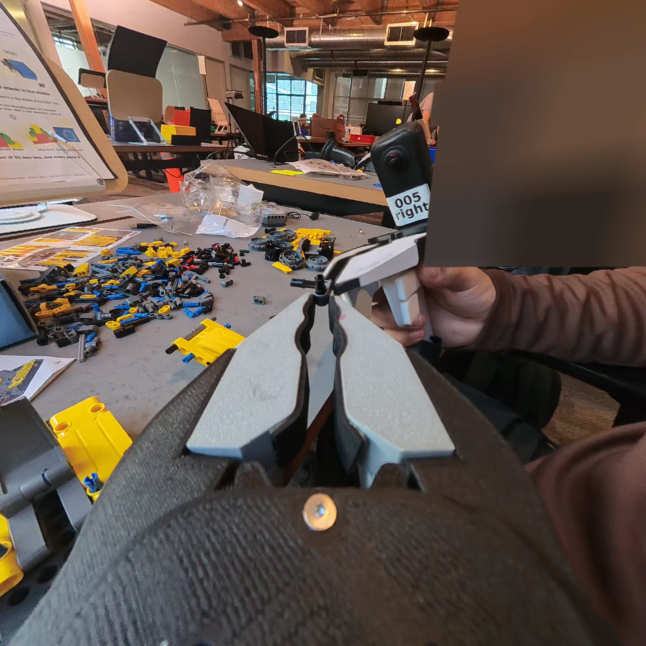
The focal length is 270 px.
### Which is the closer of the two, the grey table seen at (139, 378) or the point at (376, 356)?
the point at (376, 356)

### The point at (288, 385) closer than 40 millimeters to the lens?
no

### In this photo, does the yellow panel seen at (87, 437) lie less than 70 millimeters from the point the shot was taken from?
no

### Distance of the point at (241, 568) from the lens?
43 millimeters

